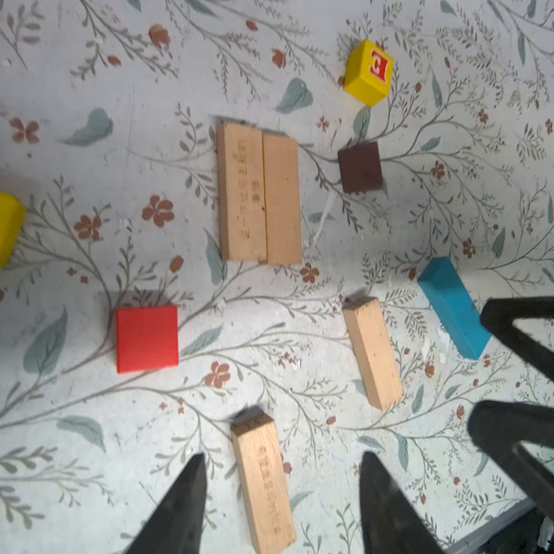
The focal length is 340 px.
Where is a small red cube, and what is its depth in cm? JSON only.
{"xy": [147, 327], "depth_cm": 17.2}
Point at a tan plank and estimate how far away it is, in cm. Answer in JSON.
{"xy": [253, 435], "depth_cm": 19.9}
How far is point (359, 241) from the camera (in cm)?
25.8
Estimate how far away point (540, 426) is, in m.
0.11
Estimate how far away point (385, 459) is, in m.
0.27
